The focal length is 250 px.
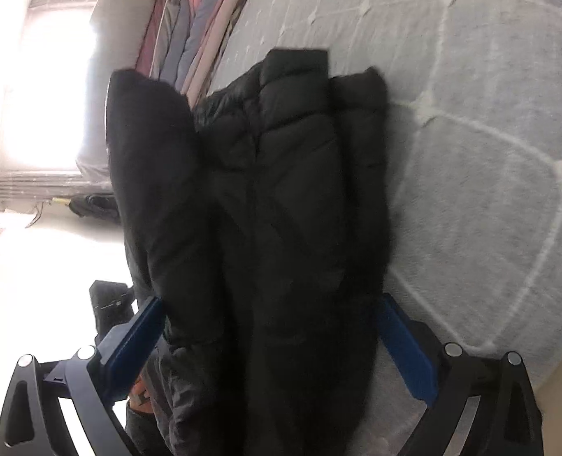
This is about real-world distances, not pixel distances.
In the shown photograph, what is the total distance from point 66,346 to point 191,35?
1648mm

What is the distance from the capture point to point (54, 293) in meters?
1.195

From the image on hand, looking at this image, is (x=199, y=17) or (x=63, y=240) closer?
(x=199, y=17)

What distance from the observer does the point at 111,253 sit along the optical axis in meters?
1.812

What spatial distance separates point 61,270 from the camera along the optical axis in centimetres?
139.0

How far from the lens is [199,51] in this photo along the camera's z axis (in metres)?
0.566

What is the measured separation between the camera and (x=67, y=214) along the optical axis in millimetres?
1941

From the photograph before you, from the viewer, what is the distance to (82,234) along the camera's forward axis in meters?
1.822

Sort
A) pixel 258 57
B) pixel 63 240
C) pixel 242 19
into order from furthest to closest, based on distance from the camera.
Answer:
pixel 63 240
pixel 242 19
pixel 258 57

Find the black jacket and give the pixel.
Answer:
[267,220]

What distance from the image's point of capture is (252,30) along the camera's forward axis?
0.394 metres

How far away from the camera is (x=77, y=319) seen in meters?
1.152

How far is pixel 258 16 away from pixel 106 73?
19.03 inches

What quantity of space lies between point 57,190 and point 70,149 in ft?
1.488

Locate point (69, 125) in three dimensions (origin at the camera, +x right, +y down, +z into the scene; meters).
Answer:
(-1.995, -0.987, 1.635)

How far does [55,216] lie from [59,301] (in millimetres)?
1213

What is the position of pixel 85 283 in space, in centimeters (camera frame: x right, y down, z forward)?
(-142.8, 41.2, 142.6)

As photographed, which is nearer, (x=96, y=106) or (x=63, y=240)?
(x=96, y=106)

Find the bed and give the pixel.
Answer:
(493, 158)
